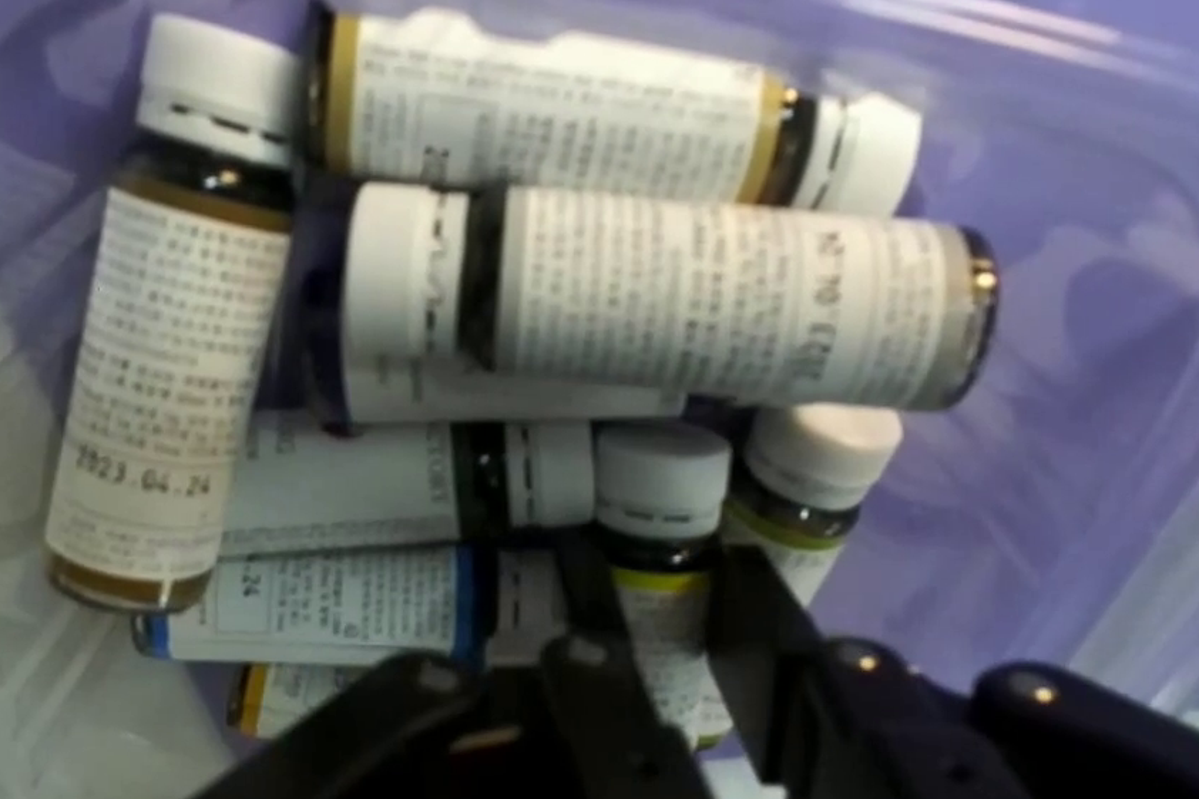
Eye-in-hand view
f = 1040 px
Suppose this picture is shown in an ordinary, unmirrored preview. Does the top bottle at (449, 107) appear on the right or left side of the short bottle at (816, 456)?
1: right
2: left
2
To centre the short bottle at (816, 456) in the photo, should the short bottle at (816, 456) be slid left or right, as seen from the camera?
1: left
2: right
1
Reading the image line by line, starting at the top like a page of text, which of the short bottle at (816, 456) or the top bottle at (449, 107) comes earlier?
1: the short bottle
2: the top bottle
2
